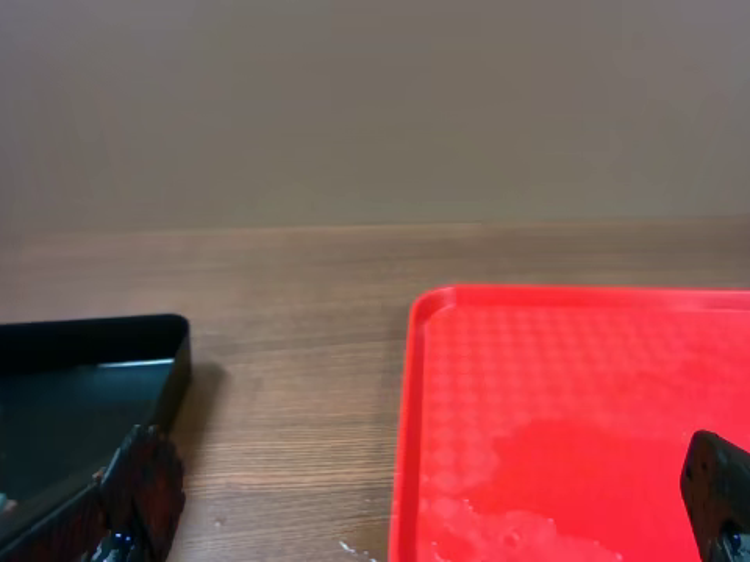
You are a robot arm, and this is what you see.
Prompt: Along the tool's pointing axis, how far past the tip is the black tray located at (39, 389)?
Response: 212 mm

Prompt: Camera view: the black tray located at (39, 389) left or right of the gripper?
Response: left

